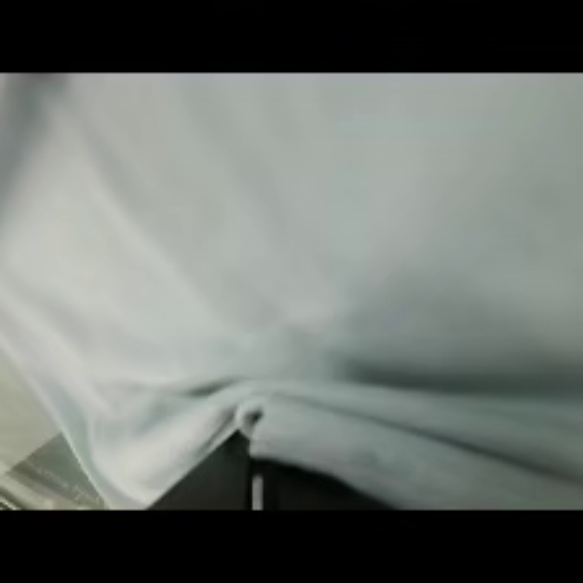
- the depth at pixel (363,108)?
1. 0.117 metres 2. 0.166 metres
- 1. 0.117 metres
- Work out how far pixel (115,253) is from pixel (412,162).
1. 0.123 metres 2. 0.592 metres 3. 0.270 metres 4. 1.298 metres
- 1. 0.123 metres
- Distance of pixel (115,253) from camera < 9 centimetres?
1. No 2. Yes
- 1. No
